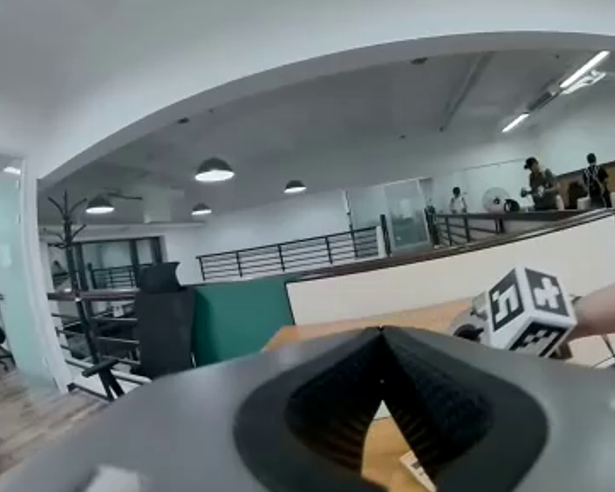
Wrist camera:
Q1. By how much does the camera's distance to the spot at column 336, row 167 exceed its distance to the spot at column 557, row 48, in metres?
A1. By about 5.50 m.

Q2. By how much does the camera's distance to the spot at column 312, row 211 exceed its distance to the spot at column 305, row 99, in metres?
A2. By about 3.52 m.

Q3. By how much does the camera's distance to the spot at column 220, row 164 exceed its distance to the spot at column 394, row 2, in metres?
A3. By about 2.44 m.

Q4. At what distance from the camera does the spot at column 157, row 104 appear, in metres?
A4. Estimated at 1.59 m.

Q5. Can you estimate how far the spot at column 557, row 48 is from the spot at column 394, row 2, in metres?
A5. 1.20 m or so.

Q6. Give an estimate of the distance between the spot at column 157, row 104 and the spot at column 220, row 164. (Unit: metres)
A6. Somewhere around 1.90 m.

